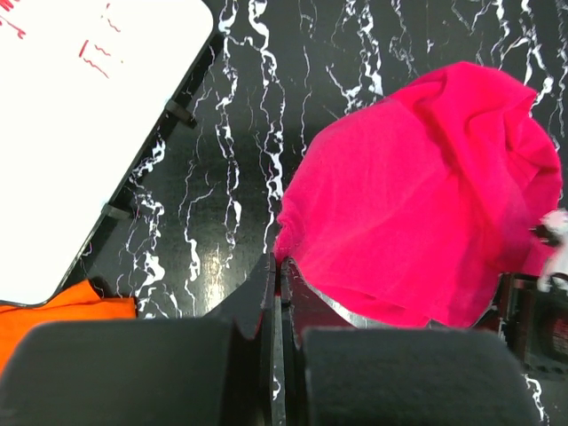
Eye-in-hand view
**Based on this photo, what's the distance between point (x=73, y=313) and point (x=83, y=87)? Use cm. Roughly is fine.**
Best guess: 26 cm.

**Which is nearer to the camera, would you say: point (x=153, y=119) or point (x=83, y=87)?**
Point (x=83, y=87) is closest.

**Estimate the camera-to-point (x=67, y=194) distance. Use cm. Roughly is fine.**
The depth is 39 cm.

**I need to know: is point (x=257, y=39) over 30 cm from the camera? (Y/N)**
Y

